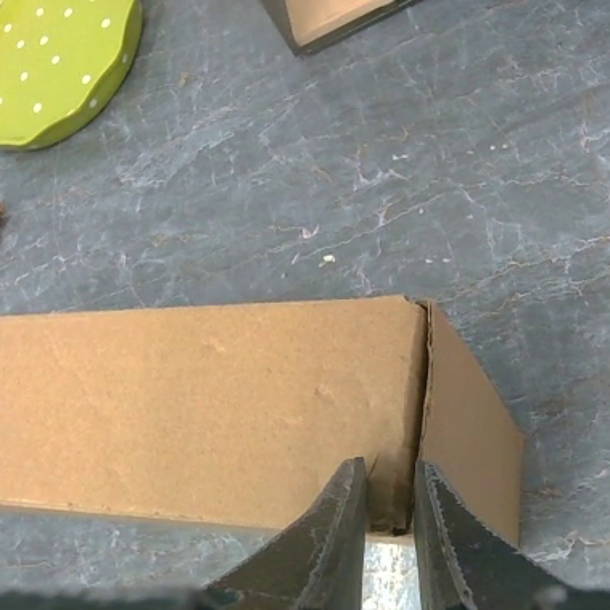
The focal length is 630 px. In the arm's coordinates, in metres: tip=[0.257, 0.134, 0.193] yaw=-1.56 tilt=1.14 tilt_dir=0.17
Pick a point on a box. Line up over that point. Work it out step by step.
Box: at (214, 414)
Where the gripper would land: (391, 475)
Error right in the picture ≈ -0.050 m
Error up in the picture ≈ 0.018 m
Picture right, in the arm's axes = (cos(yaw), sin(yaw)) = (cos(-1.56), sin(-1.56)) = (0.011, -1.000)
Picture up, in the arm's axes = (-sin(yaw), cos(yaw)) = (1.000, 0.011)
Move = error right × picture right + error up × picture up = -0.050 × (0.011, -1.000) + 0.018 × (1.000, 0.011) = (0.017, 0.050) m
Target = tip + move = (0.257, 0.134) + (0.017, 0.050) = (0.274, 0.184) m
Distance to move = √(0.017² + 0.050²) = 0.053 m
Lined up before moving (within 0.02 m)? 0.053 ≥ 0.02, so no
